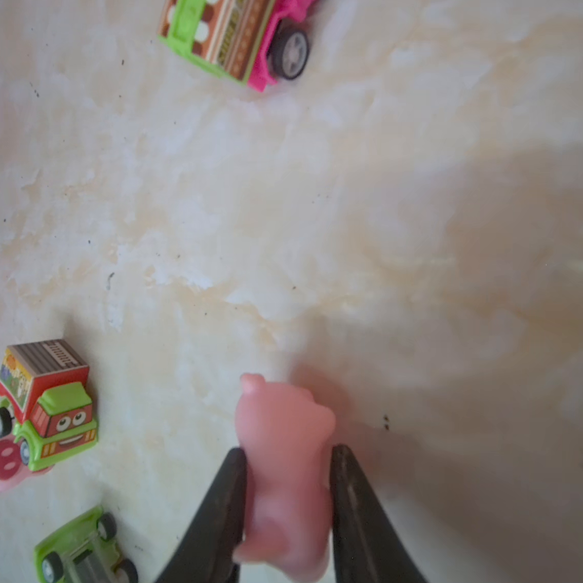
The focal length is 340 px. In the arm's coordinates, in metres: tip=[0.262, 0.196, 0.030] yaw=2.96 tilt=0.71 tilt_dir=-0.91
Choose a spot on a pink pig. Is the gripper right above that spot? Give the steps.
Pink pig: pixel (283, 417)
Going straight down, the gripper lands at: (283, 463)
Gap right in the picture ≈ 0.002 m
Gap up in the picture ≈ 0.014 m
Picture right, in the arm's axes = (cos(yaw), sin(yaw)) = (cos(2.96), sin(2.96)) = (-0.984, 0.181)
Picture up, in the arm's axes = (-sin(yaw), cos(yaw)) = (-0.181, -0.984)
Move = gap right × picture right + gap up × picture up = 0.002 × (-0.984, 0.181) + 0.014 × (-0.181, -0.984) = (-0.005, -0.013) m
Goal = tip + move = (0.262, 0.196) + (-0.005, -0.013) = (0.257, 0.183) m
Distance to move = √((-0.005)² + (-0.013)²) = 0.014 m
Lined up (within 0.02 m)? 0.014 < 0.02, so yes
